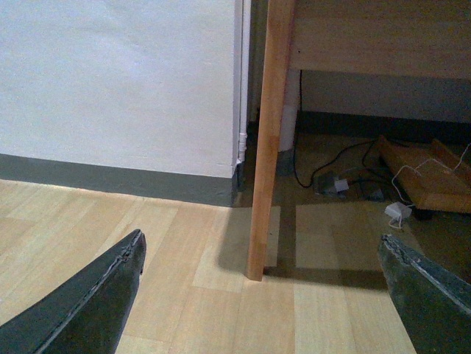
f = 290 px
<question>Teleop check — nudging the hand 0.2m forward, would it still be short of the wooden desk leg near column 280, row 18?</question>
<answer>Yes.</answer>
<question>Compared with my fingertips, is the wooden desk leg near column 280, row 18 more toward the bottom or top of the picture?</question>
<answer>Top.</answer>
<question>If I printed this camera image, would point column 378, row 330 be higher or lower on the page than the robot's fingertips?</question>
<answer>Lower.</answer>
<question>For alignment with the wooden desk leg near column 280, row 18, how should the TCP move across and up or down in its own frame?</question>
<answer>5.9cm to the right and 6.1cm up.</answer>
